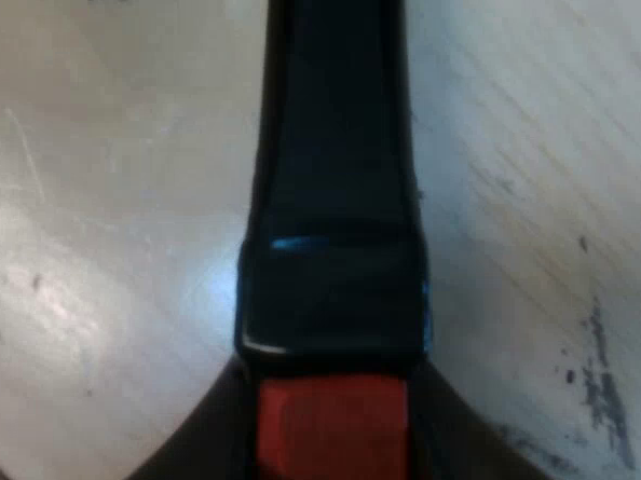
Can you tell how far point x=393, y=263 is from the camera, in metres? Close to 0.092 m.
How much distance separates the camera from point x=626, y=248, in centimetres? I'd estimate 13.5 cm.
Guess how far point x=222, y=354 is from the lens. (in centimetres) Roughly 13.2 cm from the viewpoint.
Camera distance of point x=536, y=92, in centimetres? Close to 13.9 cm.
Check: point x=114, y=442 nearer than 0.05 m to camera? no
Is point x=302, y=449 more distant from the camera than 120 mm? no
